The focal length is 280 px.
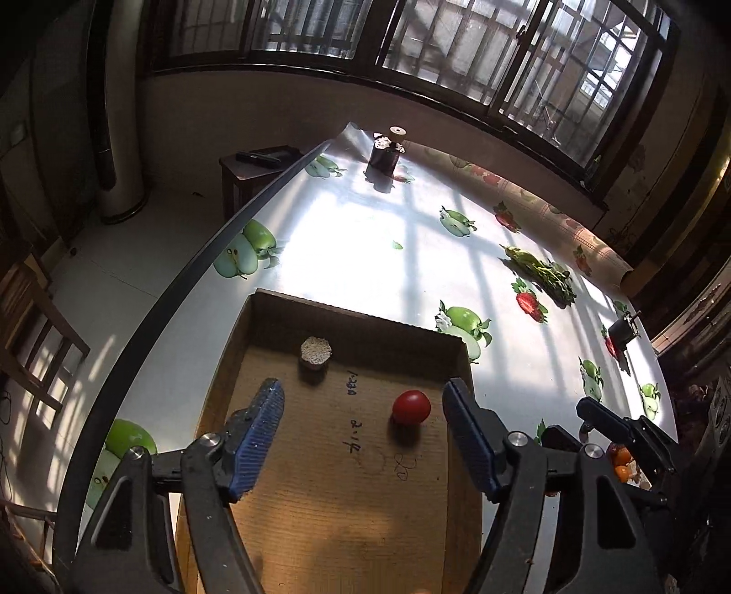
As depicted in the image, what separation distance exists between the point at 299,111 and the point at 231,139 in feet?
1.302

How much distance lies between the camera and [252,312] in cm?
23.0

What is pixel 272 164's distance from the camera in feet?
3.113

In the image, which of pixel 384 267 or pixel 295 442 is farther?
pixel 384 267

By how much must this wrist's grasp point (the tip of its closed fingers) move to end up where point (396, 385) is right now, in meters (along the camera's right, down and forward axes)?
(0.029, 0.035, 0.114)

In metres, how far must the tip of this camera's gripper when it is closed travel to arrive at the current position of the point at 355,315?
0.110

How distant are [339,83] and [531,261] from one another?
3.392 feet

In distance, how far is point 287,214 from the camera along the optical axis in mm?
342

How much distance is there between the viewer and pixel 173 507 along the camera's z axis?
0.131 metres

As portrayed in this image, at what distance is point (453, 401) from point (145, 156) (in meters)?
2.006

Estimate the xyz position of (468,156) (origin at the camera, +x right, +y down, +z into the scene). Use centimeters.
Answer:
(45.0, -65.0, 102.8)

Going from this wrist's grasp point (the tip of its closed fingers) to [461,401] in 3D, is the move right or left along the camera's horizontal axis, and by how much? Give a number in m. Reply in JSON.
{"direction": "right", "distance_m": 0.035}

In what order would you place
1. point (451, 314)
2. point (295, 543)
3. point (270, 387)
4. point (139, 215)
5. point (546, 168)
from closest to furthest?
point (270, 387) < point (295, 543) < point (451, 314) < point (546, 168) < point (139, 215)

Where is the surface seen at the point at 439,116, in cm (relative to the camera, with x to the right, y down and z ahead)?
(30.8, -78.2, 92.5)

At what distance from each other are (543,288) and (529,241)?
0.158m

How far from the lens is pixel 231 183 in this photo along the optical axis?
0.951 m

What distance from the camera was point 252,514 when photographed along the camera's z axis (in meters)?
0.148

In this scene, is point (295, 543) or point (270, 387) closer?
point (270, 387)

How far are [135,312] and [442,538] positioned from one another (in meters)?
1.303

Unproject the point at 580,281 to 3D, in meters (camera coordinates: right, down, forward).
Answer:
(0.501, -0.061, 0.506)

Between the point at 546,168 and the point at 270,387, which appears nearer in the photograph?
the point at 270,387

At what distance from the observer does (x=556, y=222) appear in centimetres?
54.5

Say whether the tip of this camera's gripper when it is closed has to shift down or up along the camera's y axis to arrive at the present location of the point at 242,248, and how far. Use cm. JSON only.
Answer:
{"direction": "up", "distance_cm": 9.8}

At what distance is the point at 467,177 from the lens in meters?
0.553

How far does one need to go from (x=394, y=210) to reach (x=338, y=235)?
4.96 inches

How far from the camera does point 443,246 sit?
1.327 ft

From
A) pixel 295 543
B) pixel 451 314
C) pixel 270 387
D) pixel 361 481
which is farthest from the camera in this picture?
pixel 451 314
